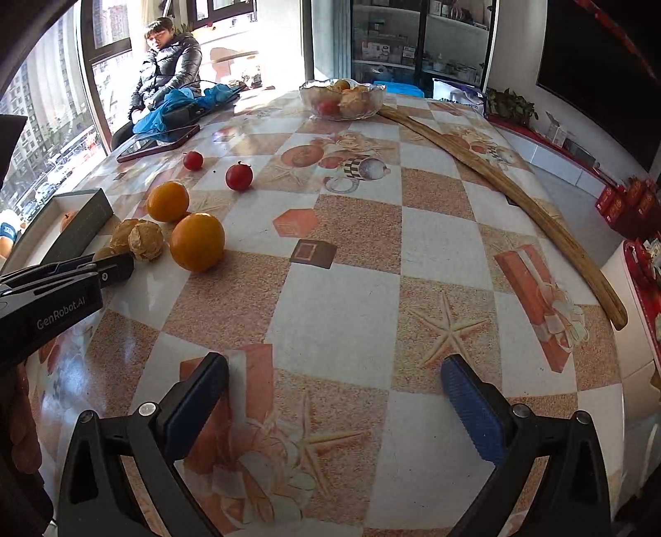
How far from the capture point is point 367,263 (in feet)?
0.48

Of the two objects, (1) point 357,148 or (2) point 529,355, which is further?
(1) point 357,148

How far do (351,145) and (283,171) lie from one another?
8.4 cm

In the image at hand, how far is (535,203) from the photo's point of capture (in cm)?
17.4

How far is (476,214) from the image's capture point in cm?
17.7

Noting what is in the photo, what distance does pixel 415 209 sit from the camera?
0.18 metres

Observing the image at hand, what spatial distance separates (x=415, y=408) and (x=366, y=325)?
0.05 metres

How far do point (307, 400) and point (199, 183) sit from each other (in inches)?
8.35

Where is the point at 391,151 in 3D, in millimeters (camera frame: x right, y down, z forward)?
(60, -136, 235)

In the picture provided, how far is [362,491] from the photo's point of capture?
0.08 metres

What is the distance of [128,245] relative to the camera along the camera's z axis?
14.1 cm

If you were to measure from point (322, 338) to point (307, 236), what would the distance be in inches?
2.76

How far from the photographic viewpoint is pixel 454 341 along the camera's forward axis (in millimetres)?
117

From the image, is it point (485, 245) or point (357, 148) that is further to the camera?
point (357, 148)

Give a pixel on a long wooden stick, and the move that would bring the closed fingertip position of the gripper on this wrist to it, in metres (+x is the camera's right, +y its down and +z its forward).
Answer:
[515, 198], offset (0.169, -0.114, 0.055)

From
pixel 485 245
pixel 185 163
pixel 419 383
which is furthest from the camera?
pixel 185 163

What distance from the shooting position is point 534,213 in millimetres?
169

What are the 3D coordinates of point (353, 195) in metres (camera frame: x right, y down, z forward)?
(0.015, -0.066, 0.185)
